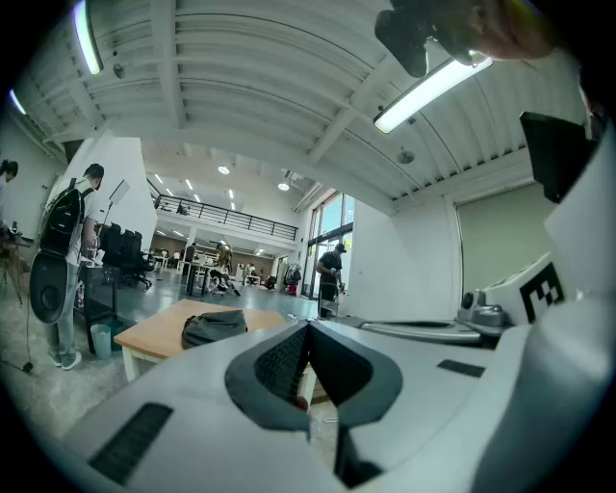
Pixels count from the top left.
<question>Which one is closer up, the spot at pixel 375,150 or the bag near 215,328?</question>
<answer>the bag near 215,328</answer>
